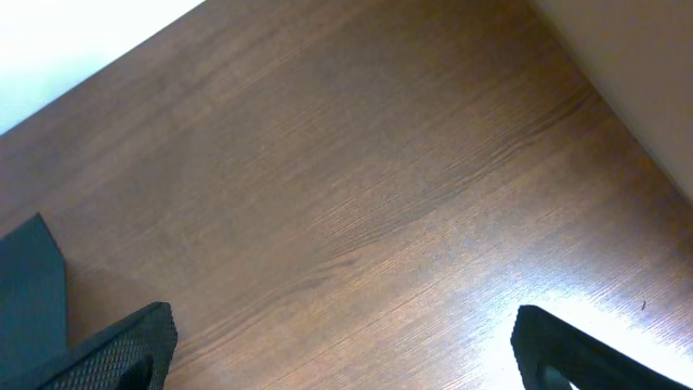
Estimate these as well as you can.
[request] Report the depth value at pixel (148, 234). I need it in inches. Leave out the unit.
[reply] 18.5
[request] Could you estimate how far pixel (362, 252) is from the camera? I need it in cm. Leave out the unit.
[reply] 44.3
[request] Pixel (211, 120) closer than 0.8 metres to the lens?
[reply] Yes
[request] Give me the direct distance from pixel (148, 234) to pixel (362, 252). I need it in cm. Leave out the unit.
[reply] 28.6
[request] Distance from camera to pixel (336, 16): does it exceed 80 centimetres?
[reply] No
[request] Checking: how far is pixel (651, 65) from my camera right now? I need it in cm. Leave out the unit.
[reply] 36.6
